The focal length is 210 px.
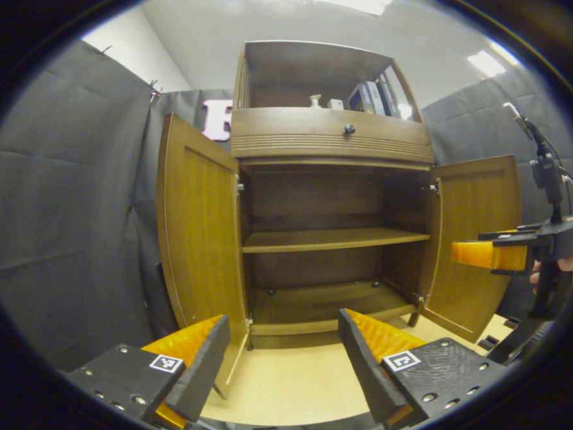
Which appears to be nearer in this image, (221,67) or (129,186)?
(129,186)

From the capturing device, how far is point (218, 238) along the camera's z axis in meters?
0.34

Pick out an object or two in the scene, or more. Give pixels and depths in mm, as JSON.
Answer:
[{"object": "wooden shoe cabinet", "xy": [330, 144], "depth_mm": 457}]

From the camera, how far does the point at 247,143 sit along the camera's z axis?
0.45 meters

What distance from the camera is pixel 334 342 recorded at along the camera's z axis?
52.2cm

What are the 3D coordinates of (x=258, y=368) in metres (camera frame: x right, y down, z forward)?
(-0.073, 0.477, 0.406)

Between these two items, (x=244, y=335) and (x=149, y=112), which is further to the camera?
(x=149, y=112)

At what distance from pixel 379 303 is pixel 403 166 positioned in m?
0.51

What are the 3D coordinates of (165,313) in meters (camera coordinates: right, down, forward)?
(-0.661, 0.610, 0.851)

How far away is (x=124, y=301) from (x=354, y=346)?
1007 millimetres

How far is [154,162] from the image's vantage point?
0.89 m

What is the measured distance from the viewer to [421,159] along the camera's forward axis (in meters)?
0.47

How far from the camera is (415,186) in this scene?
0.58 m

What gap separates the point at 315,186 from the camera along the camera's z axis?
31.59 inches

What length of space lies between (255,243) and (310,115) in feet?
1.30

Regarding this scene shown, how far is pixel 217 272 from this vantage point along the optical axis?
319mm

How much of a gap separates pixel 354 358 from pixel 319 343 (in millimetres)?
575

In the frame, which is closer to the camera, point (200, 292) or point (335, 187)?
point (200, 292)
